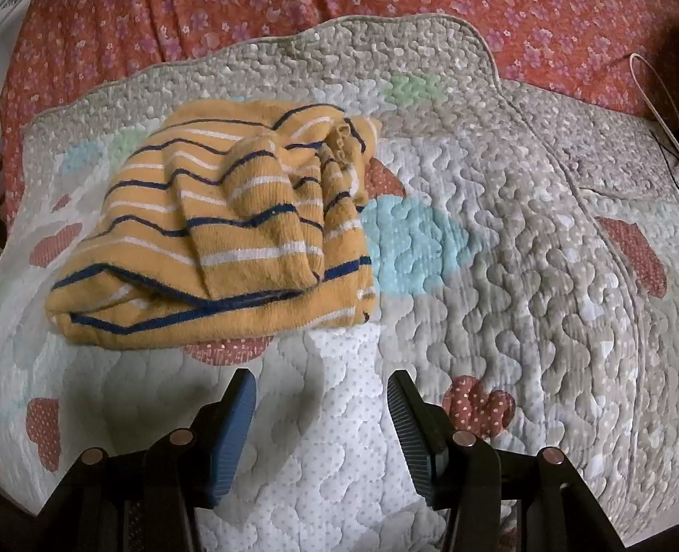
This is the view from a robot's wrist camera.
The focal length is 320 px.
The camera sees the spot at column 520, row 455 at a depth of 0.068 metres.
The distance separating the spot at column 268, row 319 and the spot at column 522, row 173 is roughly 0.239 metres.
The spot at column 413, row 346 is at a depth of 0.190 metres.
In this photo, of the spot at column 522, row 173 and the spot at column 332, row 241, the more distant one is the spot at column 522, row 173.
